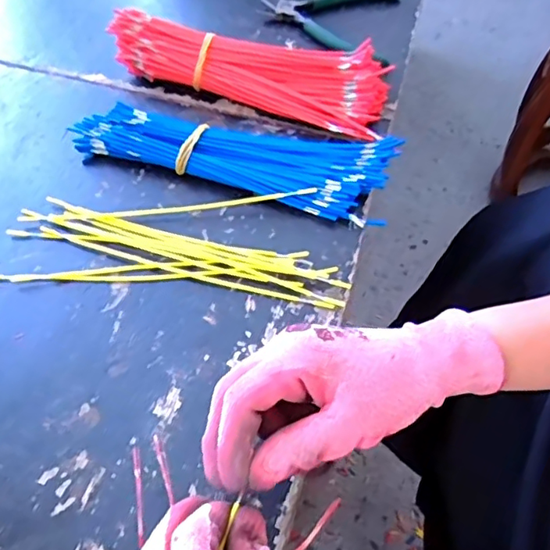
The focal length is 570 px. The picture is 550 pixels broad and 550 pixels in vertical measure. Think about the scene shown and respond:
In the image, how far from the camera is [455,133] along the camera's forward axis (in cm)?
127.9

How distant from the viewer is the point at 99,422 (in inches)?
14.19

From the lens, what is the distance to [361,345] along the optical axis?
0.942ft

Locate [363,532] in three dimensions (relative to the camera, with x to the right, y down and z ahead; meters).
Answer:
(0.130, 0.378, 0.833)

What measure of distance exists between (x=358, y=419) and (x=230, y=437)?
0.063 metres

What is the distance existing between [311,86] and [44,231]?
254 millimetres

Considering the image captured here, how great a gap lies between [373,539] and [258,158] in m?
0.626

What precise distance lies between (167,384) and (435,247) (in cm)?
83.6

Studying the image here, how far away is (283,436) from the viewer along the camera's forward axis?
10.92 inches

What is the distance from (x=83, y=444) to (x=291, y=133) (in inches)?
11.87

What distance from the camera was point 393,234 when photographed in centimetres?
113.5

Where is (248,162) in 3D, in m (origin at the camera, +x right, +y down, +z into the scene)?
(-0.022, -0.091, 0.456)

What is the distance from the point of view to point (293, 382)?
0.913 ft

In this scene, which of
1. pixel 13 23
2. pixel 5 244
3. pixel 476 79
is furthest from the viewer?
pixel 476 79

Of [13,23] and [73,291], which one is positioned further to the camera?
[13,23]

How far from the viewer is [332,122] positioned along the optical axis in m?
0.489

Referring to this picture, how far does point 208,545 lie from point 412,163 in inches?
43.10

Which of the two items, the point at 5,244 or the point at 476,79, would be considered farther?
the point at 476,79

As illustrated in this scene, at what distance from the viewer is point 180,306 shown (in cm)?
40.6

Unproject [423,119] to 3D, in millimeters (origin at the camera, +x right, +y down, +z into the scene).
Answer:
(333, -351, 1277)

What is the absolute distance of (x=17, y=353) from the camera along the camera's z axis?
1.268 feet

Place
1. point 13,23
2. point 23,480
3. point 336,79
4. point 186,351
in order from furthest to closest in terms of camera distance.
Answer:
point 13,23
point 336,79
point 186,351
point 23,480

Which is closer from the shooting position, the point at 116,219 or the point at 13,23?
the point at 116,219
